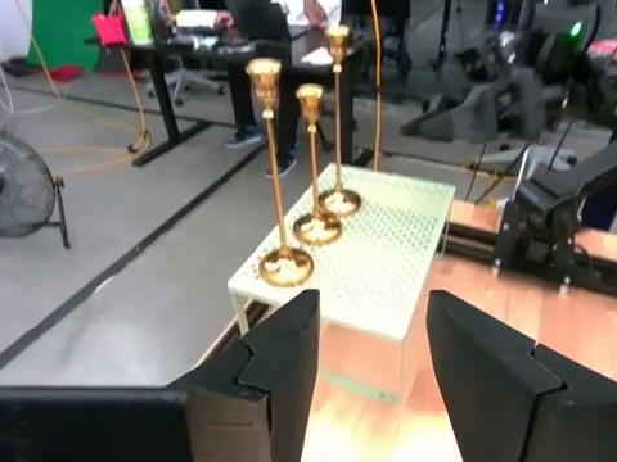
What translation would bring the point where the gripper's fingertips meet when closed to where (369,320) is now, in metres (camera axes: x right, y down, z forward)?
(0.049, 0.076, 0.336)

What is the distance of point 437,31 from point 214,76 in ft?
7.06

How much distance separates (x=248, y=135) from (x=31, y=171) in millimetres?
1417

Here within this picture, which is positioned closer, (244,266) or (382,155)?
(244,266)

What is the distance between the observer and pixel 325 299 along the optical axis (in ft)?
1.55

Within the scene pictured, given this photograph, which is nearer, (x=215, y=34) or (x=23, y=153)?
(x=23, y=153)

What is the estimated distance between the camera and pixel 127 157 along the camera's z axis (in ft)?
9.89

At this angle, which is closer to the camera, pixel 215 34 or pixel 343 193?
pixel 343 193

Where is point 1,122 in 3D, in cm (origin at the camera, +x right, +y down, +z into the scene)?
(-257.3, -91.3, 364.1)

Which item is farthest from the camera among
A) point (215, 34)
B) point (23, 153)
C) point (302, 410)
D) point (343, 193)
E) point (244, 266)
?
point (215, 34)

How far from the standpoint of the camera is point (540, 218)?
592 mm

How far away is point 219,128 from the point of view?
334.6 cm

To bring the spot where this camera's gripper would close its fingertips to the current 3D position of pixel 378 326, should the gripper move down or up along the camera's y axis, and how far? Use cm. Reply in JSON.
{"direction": "down", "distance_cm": 8.2}

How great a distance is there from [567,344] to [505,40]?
415mm

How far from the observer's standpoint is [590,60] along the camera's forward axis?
44.9 cm

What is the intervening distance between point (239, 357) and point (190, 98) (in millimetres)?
4202

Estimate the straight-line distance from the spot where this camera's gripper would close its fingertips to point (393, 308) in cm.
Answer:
36.1

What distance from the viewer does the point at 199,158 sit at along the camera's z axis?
2949 mm

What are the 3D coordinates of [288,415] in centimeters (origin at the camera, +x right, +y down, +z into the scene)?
(-0.3, 3.1, 7.0)

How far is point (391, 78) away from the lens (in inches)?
141.88

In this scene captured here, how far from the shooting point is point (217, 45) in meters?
2.16

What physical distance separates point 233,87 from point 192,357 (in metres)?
1.95

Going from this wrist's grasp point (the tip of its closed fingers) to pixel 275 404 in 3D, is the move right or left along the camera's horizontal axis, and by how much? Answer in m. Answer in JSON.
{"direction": "left", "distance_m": 0.022}

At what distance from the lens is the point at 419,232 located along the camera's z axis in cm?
56.1

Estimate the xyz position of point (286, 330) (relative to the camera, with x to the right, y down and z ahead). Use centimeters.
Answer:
(-0.4, 1.9, 7.9)

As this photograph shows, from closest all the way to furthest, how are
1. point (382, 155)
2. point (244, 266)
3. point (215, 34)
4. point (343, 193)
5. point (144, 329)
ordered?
point (244, 266) < point (343, 193) < point (144, 329) < point (215, 34) < point (382, 155)

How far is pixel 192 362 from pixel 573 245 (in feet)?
4.50
